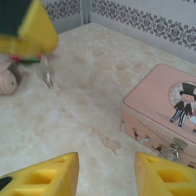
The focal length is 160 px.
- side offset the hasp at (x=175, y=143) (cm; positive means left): -12
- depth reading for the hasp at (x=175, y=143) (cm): 27
